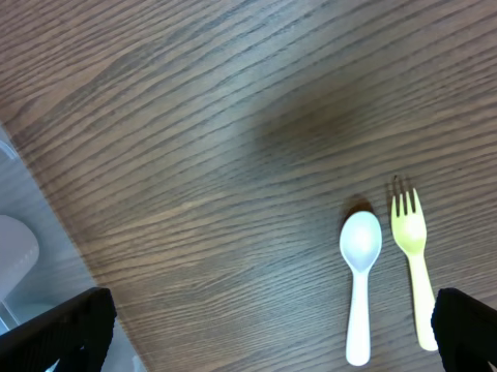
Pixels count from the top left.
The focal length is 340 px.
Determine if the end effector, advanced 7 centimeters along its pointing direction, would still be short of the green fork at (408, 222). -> Yes
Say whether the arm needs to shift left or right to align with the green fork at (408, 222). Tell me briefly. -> My answer: right.
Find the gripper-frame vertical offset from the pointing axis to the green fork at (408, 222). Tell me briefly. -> Move 6.3 centimeters down.
